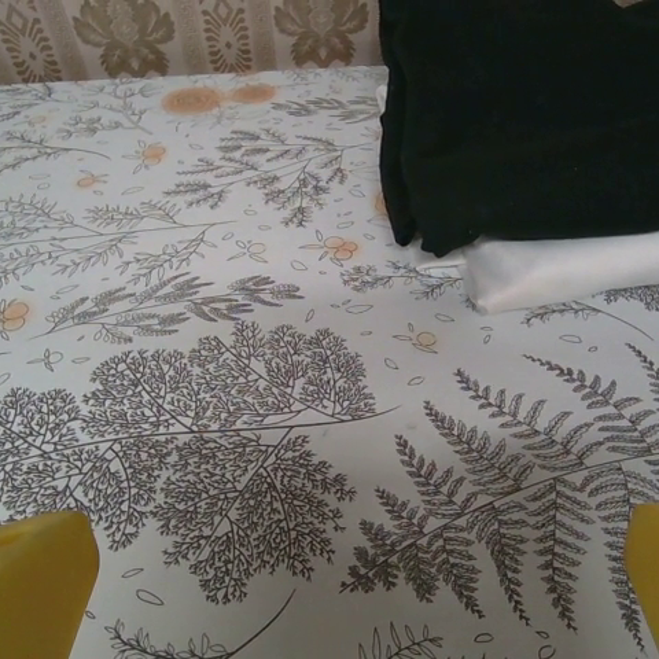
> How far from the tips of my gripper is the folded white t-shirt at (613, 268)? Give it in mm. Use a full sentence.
From the fingertips, the distance to the folded white t-shirt at (613, 268) comes to 175 millimetres.
